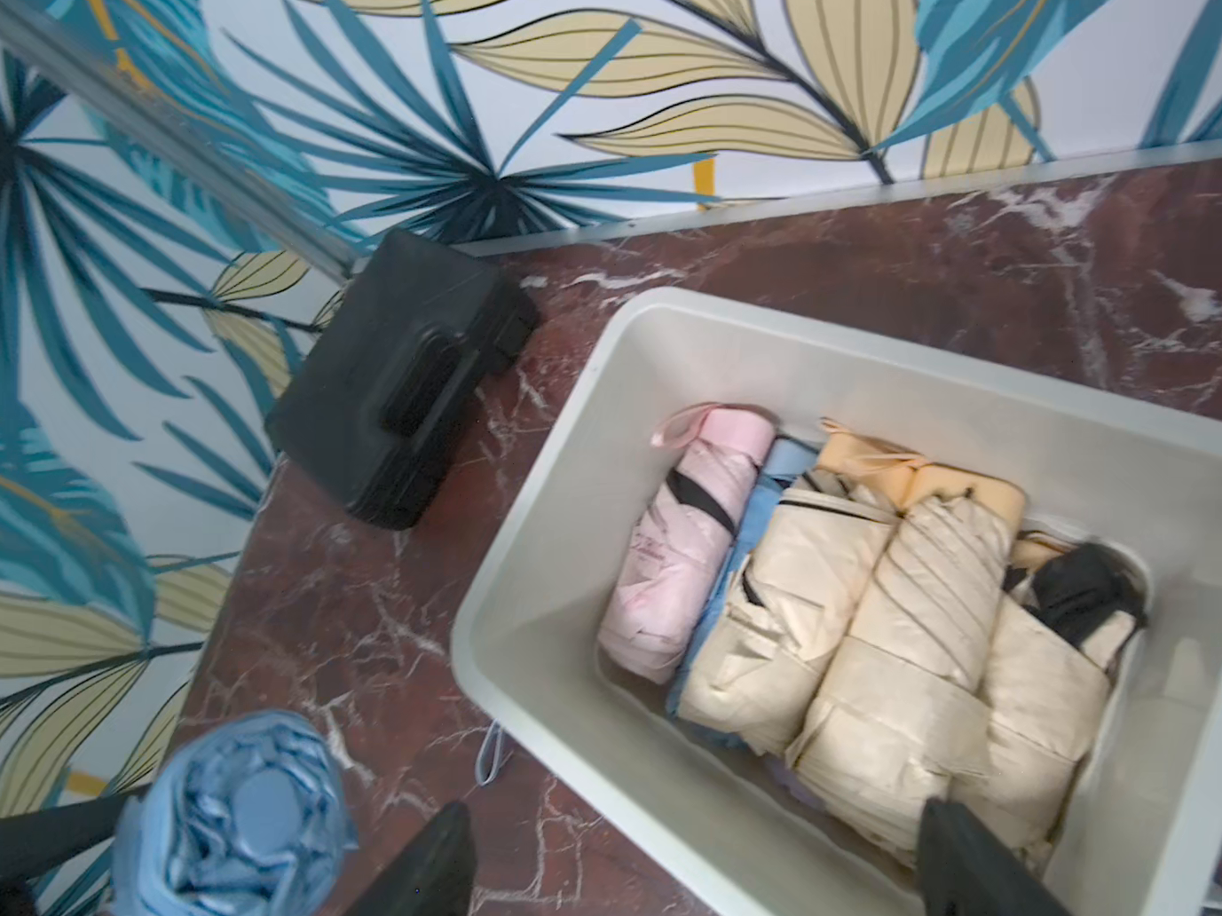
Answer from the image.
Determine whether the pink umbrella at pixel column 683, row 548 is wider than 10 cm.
No
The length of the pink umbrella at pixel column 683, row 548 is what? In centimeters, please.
15.6 cm
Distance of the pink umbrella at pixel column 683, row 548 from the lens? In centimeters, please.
34.0 cm
